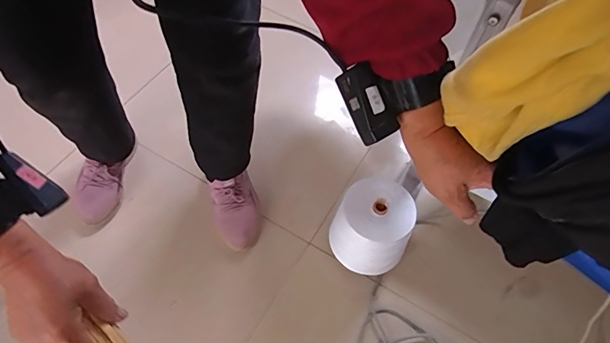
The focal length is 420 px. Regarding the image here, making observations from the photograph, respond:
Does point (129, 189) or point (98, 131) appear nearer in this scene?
point (98, 131)

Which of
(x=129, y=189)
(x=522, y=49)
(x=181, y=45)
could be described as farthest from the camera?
(x=129, y=189)

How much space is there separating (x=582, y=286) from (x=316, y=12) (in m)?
0.776

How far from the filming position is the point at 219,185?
0.870 meters

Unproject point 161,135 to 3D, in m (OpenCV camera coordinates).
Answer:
(-0.348, -0.087, 1.018)

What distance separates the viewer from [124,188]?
0.932 meters

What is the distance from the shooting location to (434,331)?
32.54 inches

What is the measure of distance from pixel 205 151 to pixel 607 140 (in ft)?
2.260

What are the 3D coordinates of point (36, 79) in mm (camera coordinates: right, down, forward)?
(-379, -129, 590)

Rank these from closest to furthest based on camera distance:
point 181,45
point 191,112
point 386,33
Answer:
point 386,33
point 181,45
point 191,112

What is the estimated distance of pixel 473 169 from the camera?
384 millimetres

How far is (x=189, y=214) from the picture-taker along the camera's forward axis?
36.83 inches

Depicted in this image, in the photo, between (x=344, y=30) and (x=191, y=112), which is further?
(x=191, y=112)

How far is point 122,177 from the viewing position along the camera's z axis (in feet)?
2.970

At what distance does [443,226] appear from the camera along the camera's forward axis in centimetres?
95.2

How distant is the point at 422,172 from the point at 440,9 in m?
0.145

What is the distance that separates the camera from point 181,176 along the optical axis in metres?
0.972

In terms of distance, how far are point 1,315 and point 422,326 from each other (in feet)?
2.696

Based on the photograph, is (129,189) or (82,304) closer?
(82,304)

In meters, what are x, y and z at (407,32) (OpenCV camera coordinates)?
(0.082, -0.112, 0.336)

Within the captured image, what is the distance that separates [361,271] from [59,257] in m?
0.581

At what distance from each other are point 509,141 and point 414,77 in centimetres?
11.3

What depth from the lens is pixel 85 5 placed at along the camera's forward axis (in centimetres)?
57.9
